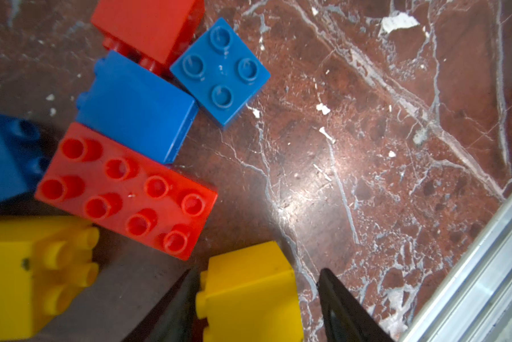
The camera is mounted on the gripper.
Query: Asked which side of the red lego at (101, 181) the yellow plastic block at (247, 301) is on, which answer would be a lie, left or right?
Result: Left.
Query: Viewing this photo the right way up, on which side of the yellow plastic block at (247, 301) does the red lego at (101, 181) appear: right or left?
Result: Left.
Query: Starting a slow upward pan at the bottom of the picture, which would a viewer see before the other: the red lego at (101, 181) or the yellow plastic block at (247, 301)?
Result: The yellow plastic block.
